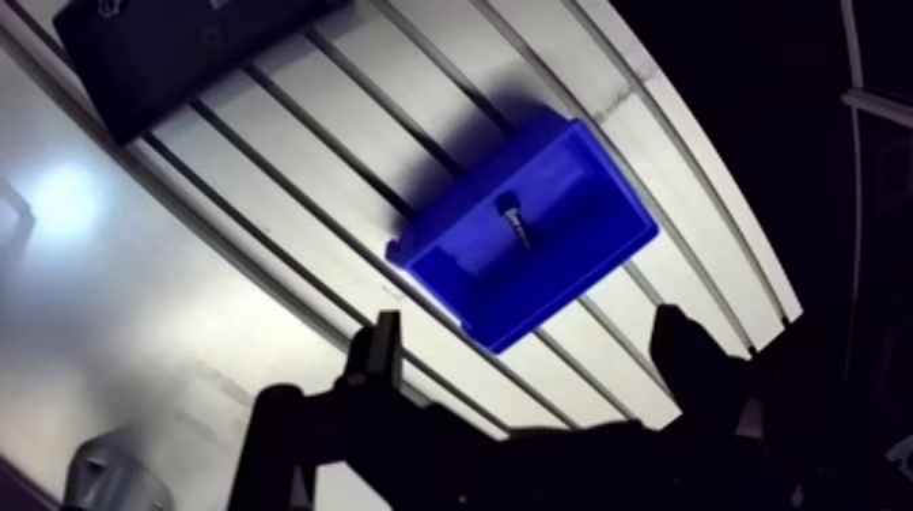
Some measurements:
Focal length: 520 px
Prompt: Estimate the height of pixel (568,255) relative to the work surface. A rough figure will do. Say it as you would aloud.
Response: Four centimetres

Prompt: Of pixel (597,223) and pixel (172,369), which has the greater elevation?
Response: Pixel (597,223)

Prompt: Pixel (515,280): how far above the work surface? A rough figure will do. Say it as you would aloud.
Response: Two centimetres

